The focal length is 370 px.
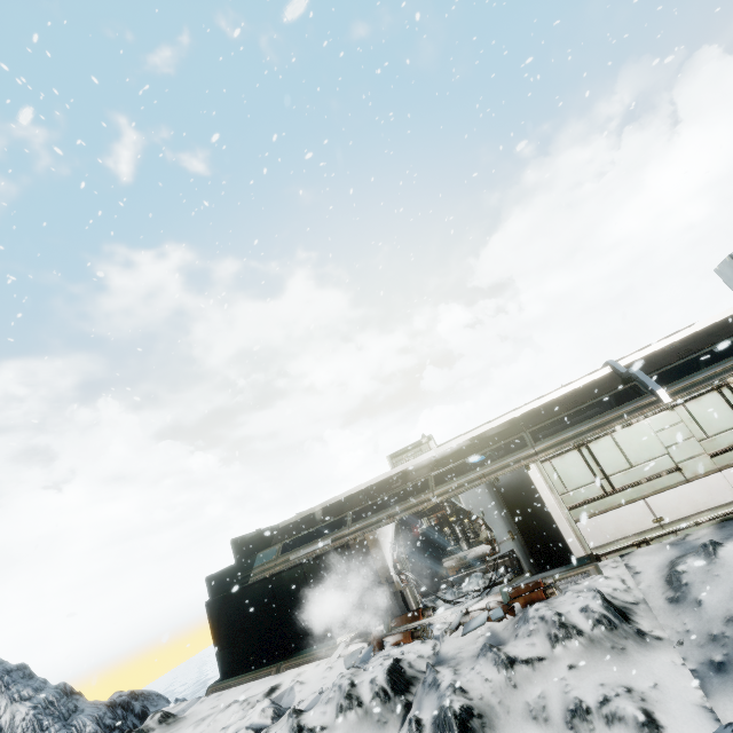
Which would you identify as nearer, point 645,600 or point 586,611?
point 586,611

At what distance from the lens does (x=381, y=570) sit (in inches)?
474

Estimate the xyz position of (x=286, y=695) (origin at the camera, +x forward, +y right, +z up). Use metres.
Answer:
(10.58, -2.30, -9.50)

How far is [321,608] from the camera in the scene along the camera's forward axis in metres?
13.0

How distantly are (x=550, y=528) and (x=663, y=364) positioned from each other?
21.1ft

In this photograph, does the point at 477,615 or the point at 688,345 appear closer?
the point at 477,615

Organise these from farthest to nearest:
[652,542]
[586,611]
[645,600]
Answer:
[652,542], [645,600], [586,611]

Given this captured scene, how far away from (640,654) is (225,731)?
10.4 metres

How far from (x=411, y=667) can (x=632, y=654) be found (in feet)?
15.7

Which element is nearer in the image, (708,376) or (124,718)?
(708,376)

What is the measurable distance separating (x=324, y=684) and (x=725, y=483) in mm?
11658

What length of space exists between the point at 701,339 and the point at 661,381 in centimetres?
448

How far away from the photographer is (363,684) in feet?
27.5

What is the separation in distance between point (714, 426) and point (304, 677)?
1350 cm

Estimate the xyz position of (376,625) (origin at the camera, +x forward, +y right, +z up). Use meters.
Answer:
(11.58, 0.31, -8.20)

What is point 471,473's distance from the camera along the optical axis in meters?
12.2

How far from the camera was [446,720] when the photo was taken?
654 cm

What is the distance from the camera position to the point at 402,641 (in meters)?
10.1

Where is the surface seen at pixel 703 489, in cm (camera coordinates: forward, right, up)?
(917, 844, -308)

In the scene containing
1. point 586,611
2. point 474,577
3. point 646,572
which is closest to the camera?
point 586,611

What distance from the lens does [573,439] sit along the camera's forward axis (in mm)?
10891

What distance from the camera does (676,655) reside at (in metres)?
6.30

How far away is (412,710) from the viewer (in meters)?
7.64
